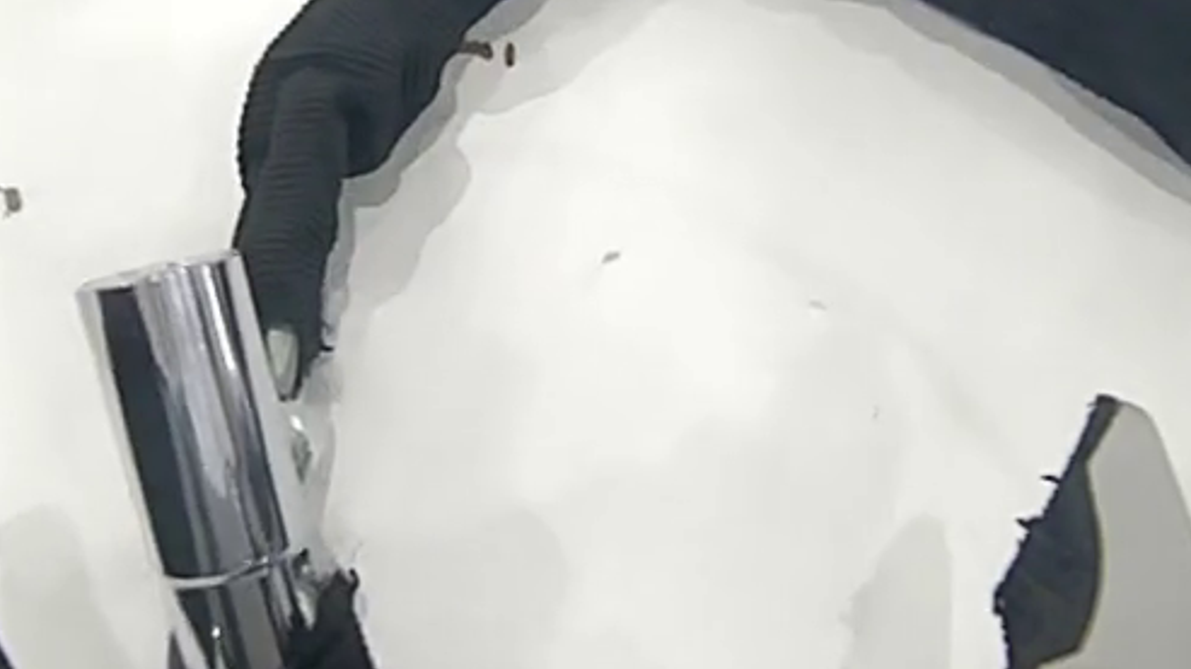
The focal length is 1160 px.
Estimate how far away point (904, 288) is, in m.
0.172
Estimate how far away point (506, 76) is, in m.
0.188
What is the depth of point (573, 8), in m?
0.192
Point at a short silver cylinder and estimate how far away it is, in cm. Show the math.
Pixel: (177, 334)
Edge pixels: (138, 500), (294, 457)
Span in pixels = sqrt((294 - 138)**2 + (500 - 457)**2) = 162 px
Actual span ~ 1.8 cm
Depth = focal length * actual span / span in pixels = 1160 * 1.8 / 162 = 12.9 cm
